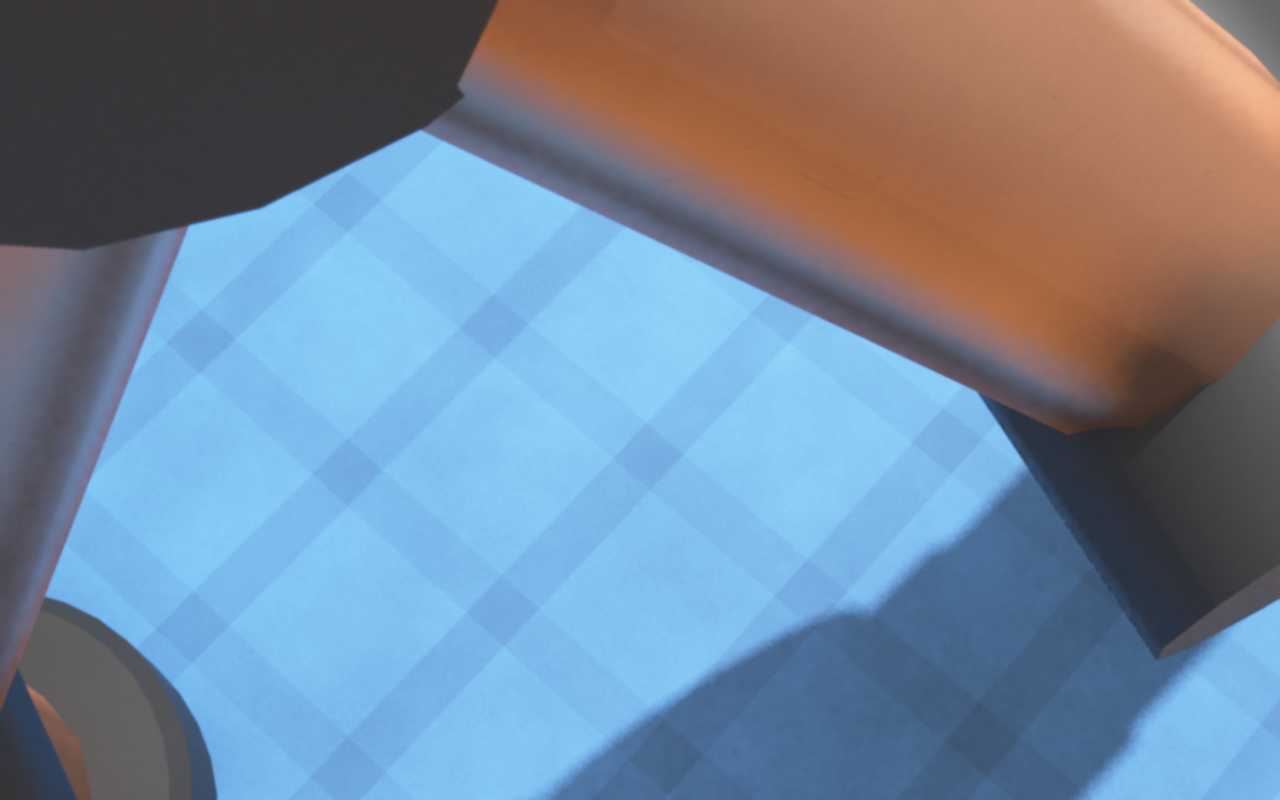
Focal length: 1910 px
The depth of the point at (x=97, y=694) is 0.419 metres.
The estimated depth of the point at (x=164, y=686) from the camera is 0.426 metres.
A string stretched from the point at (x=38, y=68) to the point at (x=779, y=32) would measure 0.071 metres.
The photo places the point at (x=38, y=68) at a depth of 0.141 metres.
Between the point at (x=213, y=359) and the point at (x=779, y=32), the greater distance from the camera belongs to the point at (x=213, y=359).
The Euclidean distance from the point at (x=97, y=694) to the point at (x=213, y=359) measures 0.100 metres.
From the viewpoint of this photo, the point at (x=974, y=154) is 0.203 metres away.
